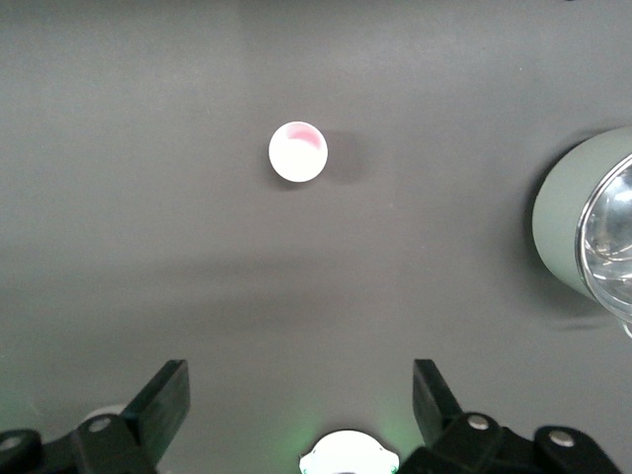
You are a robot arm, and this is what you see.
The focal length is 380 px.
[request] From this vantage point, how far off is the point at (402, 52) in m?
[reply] 0.534
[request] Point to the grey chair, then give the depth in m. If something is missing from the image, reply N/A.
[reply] N/A
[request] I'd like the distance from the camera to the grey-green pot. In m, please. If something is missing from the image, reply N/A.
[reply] 0.483
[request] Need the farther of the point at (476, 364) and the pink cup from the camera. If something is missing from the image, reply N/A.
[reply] point at (476, 364)
